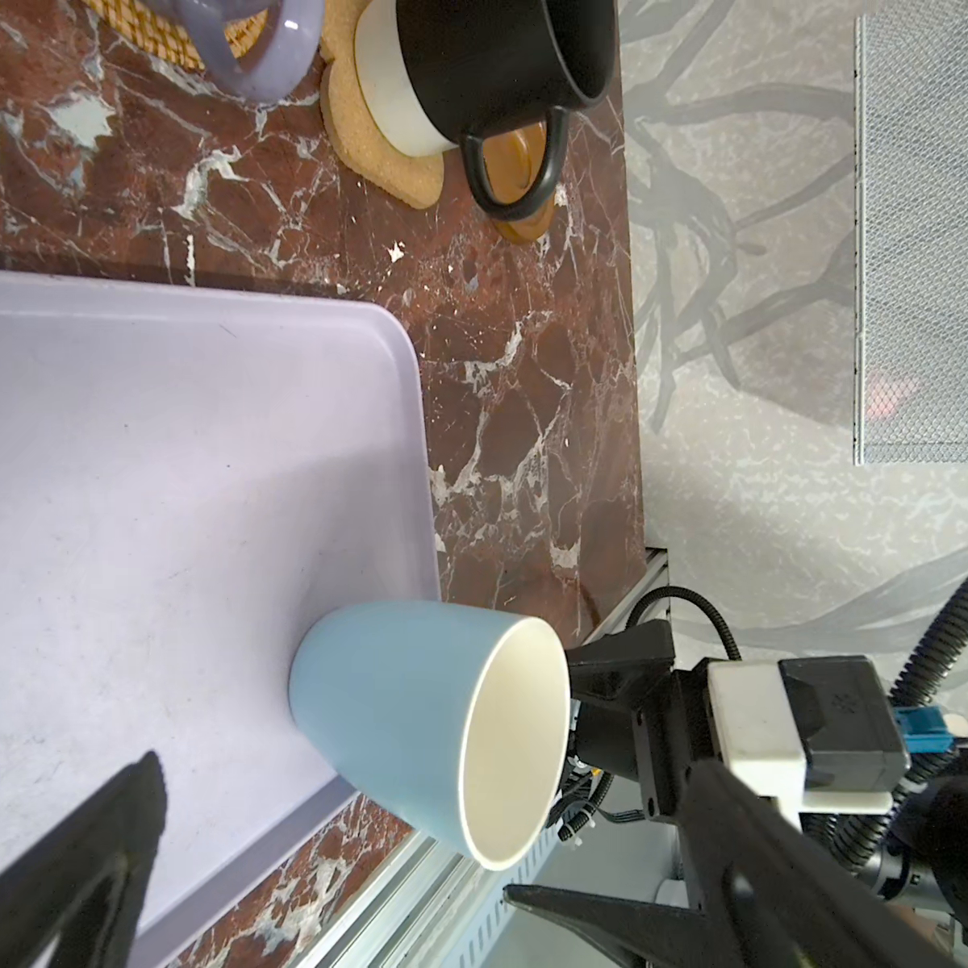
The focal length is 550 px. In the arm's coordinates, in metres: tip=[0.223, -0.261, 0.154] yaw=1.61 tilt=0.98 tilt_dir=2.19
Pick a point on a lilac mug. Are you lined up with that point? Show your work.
Lilac mug: pixel (260, 78)
Going straight down, the gripper lands at: (83, 650)
Gap right in the picture: about 0.027 m
Gap up in the picture: about 0.167 m
Picture right, in the arm's axes = (cos(yaw), sin(yaw)) = (cos(1.61), sin(1.61)) = (-0.039, 0.999)
Picture up, in the arm's axes = (-sin(yaw), cos(yaw)) = (-0.999, -0.039)
Move = gap right * picture right + gap up * picture up = 0.027 * (-0.039, 0.999) + 0.167 * (-0.999, -0.039) = (-0.168, 0.020) m
New position = tip + move = (0.223, -0.261) + (-0.168, 0.020) = (0.055, -0.241) m
Length of the move = sqrt((-0.168)^2 + 0.020^2) = 0.169 m
Lined up (within 0.02 m)? 0.169 >= 0.02, so no
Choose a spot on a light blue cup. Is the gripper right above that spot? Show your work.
Light blue cup: pixel (427, 687)
Going straight down, the gripper lands at: (83, 650)
Gap right in the picture: about 0.076 m
Gap up in the picture: about -0.015 m
Picture right, in the arm's axes = (cos(yaw), sin(yaw)) = (cos(1.61), sin(1.61)) = (-0.039, 0.999)
Picture up, in the arm's axes = (-sin(yaw), cos(yaw)) = (-0.999, -0.039)
Move = gap right * picture right + gap up * picture up = 0.076 * (-0.039, 0.999) + (-0.015) * (-0.999, -0.039) = (0.012, 0.077) m
New position = tip + move = (0.223, -0.261) + (0.012, 0.077) = (0.235, -0.184) m
Length of the move = sqrt(0.012^2 + 0.077^2) = 0.078 m
Lined up (within 0.02 m)? 0.078 >= 0.02, so no
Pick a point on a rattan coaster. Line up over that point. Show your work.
Rattan coaster: pixel (148, 35)
Going straight down, the gripper lands at: (83, 650)
Gap right in the picture: about 0.019 m
Gap up in the picture: about 0.202 m
Picture right, in the arm's axes = (cos(yaw), sin(yaw)) = (cos(1.61), sin(1.61)) = (-0.039, 0.999)
Picture up, in the arm's axes = (-sin(yaw), cos(yaw)) = (-0.999, -0.039)
Move = gap right * picture right + gap up * picture up = 0.019 * (-0.039, 0.999) + 0.202 * (-0.999, -0.039) = (-0.203, 0.011) m
New position = tip + move = (0.223, -0.261) + (-0.203, 0.011) = (0.020, -0.250) m
Length of the move = sqrt((-0.203)^2 + 0.011^2) = 0.203 m
Lined up to begin with (within 0.02 m)? 0.203 >= 0.02, so no
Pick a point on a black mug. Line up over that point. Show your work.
Black mug: pixel (470, 68)
Going straight down, the gripper lands at: (83, 650)
Gap right in the picture: about 0.126 m
Gap up in the picture: about 0.221 m
Picture right, in the arm's axes = (cos(yaw), sin(yaw)) = (cos(1.61), sin(1.61)) = (-0.039, 0.999)
Picture up, in the arm's axes = (-sin(yaw), cos(yaw)) = (-0.999, -0.039)
Move = gap right * picture right + gap up * picture up = 0.126 * (-0.039, 0.999) + 0.221 * (-0.999, -0.039) = (-0.226, 0.117) m
New position = tip + move = (0.223, -0.261) + (-0.226, 0.117) = (-0.003, -0.144) m
Length of the move = sqrt((-0.226)^2 + 0.117^2) = 0.254 m
Lined up to begin with (within 0.02 m)? 0.254 >= 0.02, so no
